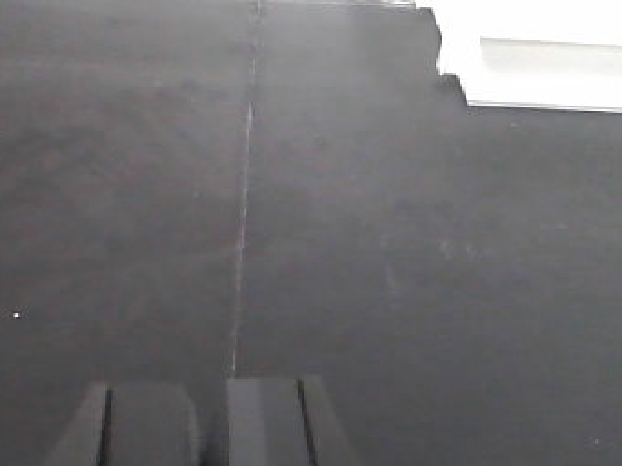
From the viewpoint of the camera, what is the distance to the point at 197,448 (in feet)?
0.316

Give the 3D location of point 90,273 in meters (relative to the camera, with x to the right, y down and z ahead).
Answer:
(-0.100, 0.019, 0.400)

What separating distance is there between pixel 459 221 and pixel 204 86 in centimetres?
20.8

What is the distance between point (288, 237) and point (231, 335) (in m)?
0.081

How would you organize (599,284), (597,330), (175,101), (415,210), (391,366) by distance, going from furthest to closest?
(175,101), (415,210), (599,284), (597,330), (391,366)

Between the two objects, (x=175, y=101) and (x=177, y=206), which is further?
(x=175, y=101)

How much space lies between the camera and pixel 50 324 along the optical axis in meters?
0.367

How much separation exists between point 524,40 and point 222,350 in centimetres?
29.0

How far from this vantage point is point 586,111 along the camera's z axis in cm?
59.2

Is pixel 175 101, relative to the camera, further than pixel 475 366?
Yes

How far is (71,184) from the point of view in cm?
46.6

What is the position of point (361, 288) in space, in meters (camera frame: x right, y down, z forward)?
(0.022, 0.025, 0.410)

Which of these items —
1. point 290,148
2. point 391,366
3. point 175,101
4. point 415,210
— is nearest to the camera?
point 391,366

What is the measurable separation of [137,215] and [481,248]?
0.170 m

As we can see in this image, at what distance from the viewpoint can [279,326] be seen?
0.382 meters

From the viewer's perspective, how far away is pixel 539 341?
0.391 m

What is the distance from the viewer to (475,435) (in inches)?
13.39

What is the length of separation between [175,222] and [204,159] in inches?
2.76

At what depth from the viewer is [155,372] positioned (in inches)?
13.79

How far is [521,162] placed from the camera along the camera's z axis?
52.7 centimetres

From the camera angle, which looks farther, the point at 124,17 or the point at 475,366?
the point at 124,17

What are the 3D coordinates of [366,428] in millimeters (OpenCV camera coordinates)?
(20, 72, 337)

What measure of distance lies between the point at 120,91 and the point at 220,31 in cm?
13.1
